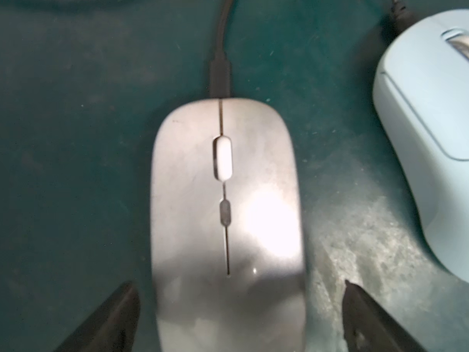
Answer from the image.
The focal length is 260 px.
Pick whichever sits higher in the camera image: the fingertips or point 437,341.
In the camera image, the fingertips appear higher than point 437,341.
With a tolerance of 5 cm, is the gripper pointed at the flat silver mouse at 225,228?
yes
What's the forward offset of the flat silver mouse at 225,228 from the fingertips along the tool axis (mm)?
8 mm or so.
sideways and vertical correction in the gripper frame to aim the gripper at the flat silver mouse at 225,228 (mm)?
You'd move 5 mm left and 25 mm up.
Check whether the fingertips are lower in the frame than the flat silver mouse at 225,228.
Yes.
